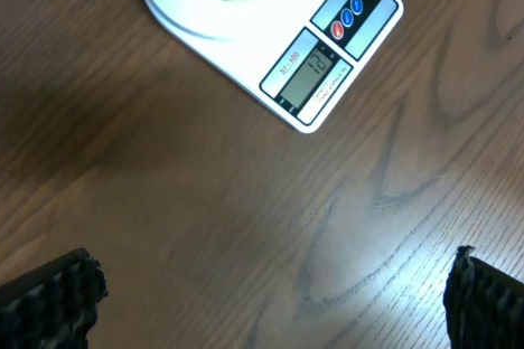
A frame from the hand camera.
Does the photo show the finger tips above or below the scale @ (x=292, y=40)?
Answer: below
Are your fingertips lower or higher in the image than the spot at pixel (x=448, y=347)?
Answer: higher
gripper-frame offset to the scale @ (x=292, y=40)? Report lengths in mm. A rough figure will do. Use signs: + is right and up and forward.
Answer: (13, 18, 246)
